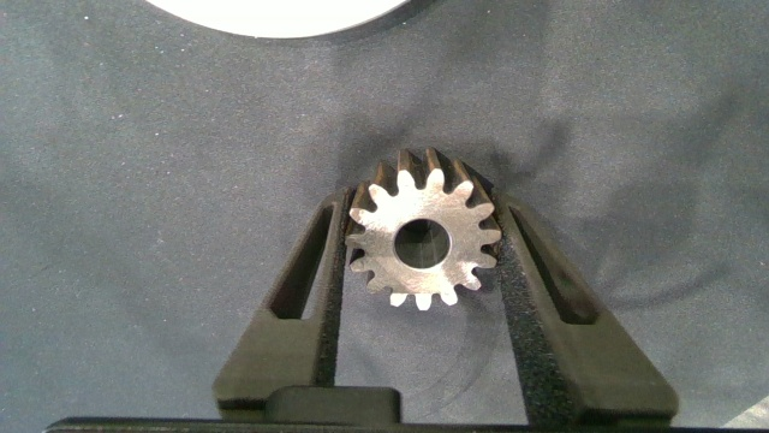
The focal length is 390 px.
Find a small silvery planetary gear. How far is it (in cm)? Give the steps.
Position in the image: (423, 233)
Opposite edges: (373, 178), (471, 289)
Size in the image = √((471 − 373)² + (289 − 178)²) = 148 px
Physical size ≈ 4.2 cm
Distance = focal length × physical size ÷ size in the image = 390 × 4.2 ÷ 148 = 11.1 cm
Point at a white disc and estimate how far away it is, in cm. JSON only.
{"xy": [260, 18], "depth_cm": 10.1}
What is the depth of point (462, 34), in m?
0.107
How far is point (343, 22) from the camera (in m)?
0.101
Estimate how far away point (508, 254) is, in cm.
10.1
